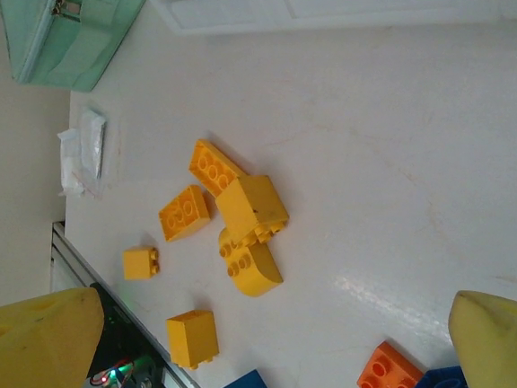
> Compute the lateral displacement of the yellow bricks at column 247, row 221 from the center of the fingertips. Use millimetres. No need to be exact.
left 19
> how much left or right till im lined up with the orange brick at column 389, row 374
Use millimetres. No need to be exact.
right 65
> Moving forward 100 millimetres along where it's aimed, does the hand stay short of the orange brick at column 389, row 374? (Y/N)
N.
